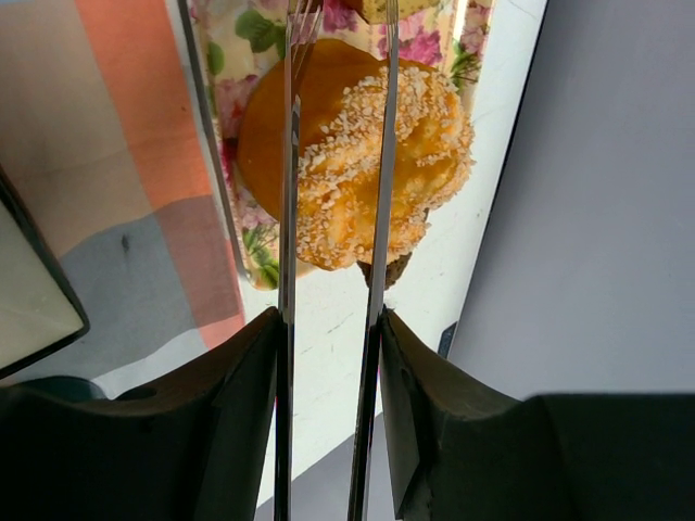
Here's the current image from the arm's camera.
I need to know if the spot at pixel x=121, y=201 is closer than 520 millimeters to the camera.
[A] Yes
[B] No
A

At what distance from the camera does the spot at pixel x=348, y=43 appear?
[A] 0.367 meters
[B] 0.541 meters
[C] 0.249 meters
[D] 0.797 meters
C

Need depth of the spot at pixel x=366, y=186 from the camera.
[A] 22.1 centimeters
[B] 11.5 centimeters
A

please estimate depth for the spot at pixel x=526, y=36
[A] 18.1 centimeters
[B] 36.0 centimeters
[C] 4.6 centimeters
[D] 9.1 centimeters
B

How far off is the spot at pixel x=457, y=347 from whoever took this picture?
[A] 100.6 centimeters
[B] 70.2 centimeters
B

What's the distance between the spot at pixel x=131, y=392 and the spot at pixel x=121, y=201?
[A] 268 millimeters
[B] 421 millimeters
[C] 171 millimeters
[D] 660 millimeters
C

